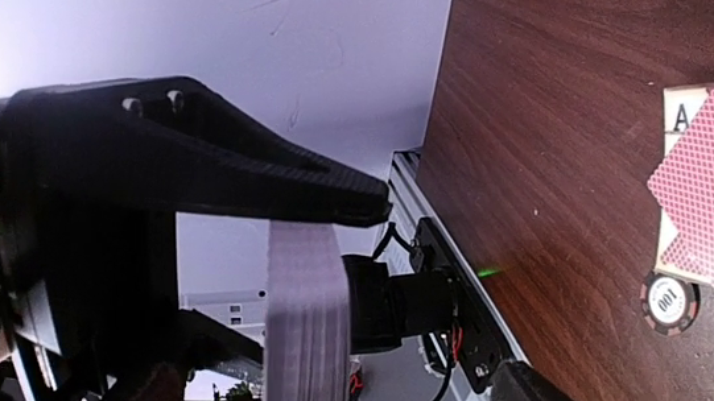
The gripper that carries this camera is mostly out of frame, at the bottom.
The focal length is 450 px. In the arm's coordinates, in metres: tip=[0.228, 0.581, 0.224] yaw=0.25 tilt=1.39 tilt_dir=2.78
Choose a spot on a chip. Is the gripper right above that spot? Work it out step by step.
Chip: pixel (668, 297)
Where the gripper would land: (337, 394)
Gap right in the picture ≈ -0.058 m, ignoring height (the point only appears right of the landing spot because of the viewpoint)
Gap up in the picture ≈ -0.007 m, ignoring height (the point only appears above the landing spot because of the viewpoint)
Picture right, in the arm's axes = (cos(yaw), sin(yaw)) = (cos(0.25), sin(0.25)) = (0.969, 0.247)
Picture up, in the arm's axes = (-sin(yaw), cos(yaw)) = (-0.247, 0.969)
Move = gap right × picture right + gap up × picture up = -0.058 × (0.969, 0.247) + (-0.007) × (-0.247, 0.969) = (-0.054, -0.021) m
Target = tip + move = (0.228, 0.581) + (-0.054, -0.021) = (0.174, 0.560) m
Distance to move = √((-0.054)² + (-0.021)²) = 0.058 m
Lined up (within 0.02 m)? 0.058 ≥ 0.02, so no
